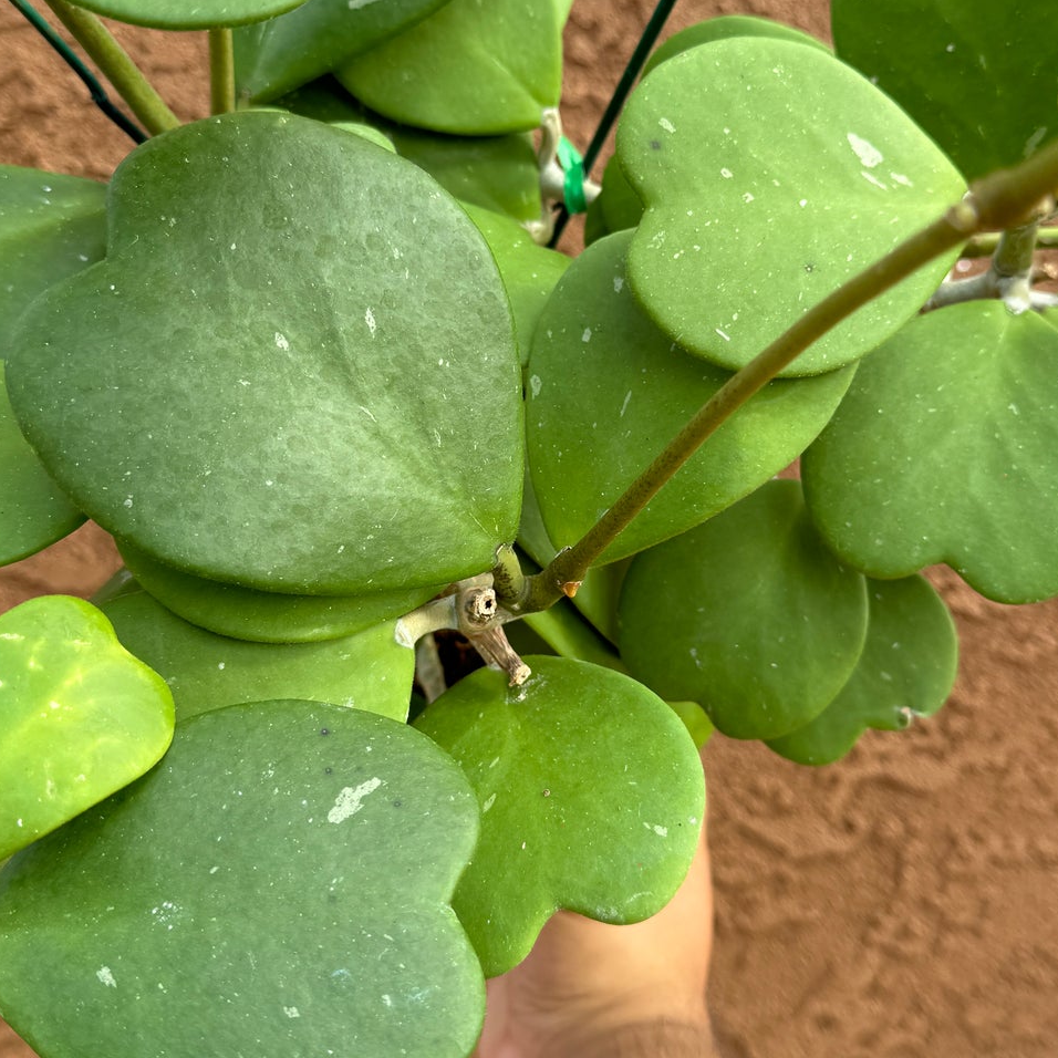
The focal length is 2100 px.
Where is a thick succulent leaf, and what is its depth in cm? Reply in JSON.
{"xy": [251, 933], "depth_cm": 31.7}
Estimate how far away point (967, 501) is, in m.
0.378
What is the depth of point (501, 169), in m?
0.451
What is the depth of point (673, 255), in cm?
33.7
